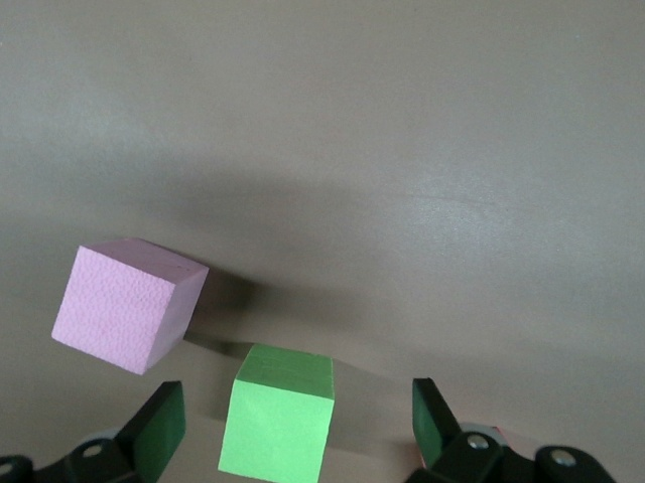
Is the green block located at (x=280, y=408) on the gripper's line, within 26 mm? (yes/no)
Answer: No
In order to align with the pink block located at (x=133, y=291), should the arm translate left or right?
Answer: Left
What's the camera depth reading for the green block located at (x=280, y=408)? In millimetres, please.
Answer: 231 mm
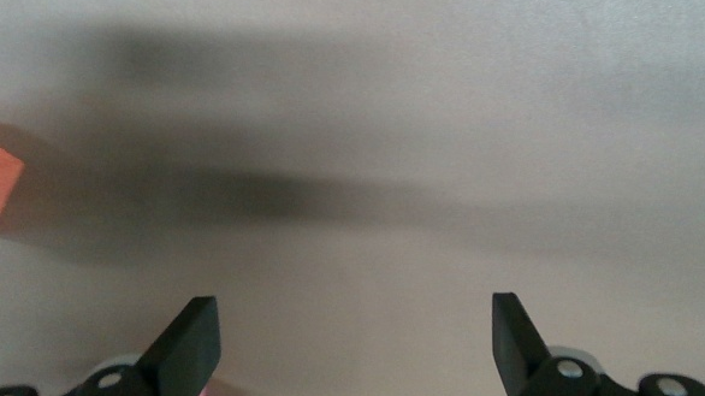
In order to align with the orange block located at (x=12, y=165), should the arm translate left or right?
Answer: Left
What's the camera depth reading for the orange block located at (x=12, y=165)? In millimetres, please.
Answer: 288 mm
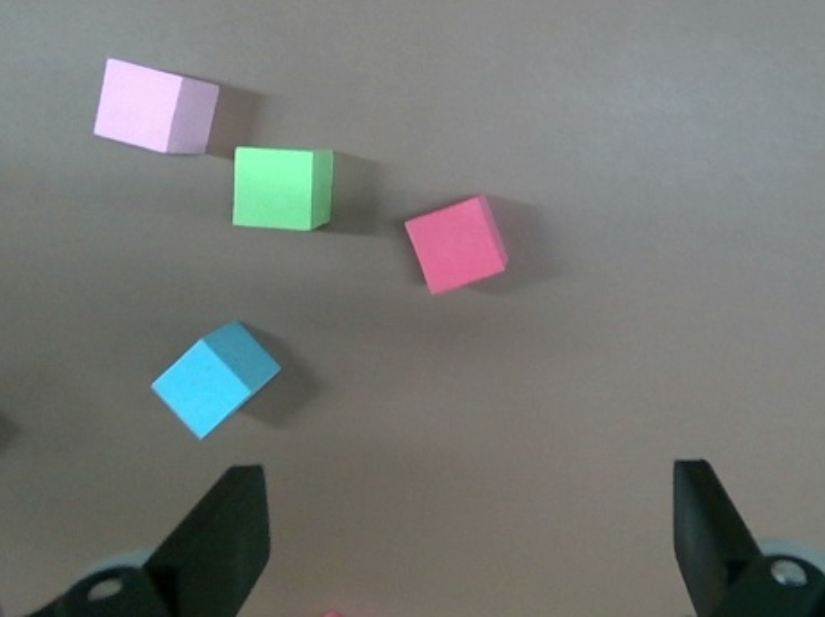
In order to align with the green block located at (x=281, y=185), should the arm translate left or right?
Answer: Left
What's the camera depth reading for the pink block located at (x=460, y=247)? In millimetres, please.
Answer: 517 mm
